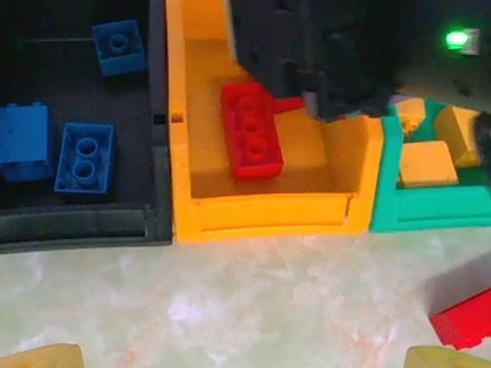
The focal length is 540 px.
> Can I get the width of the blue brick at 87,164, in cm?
3.4 cm.
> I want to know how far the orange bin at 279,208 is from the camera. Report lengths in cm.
32.3 cm.
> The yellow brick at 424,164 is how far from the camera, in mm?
352 mm.
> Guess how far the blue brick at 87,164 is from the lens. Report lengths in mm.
344 mm.
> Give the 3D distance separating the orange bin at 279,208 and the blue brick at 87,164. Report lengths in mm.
125 mm.
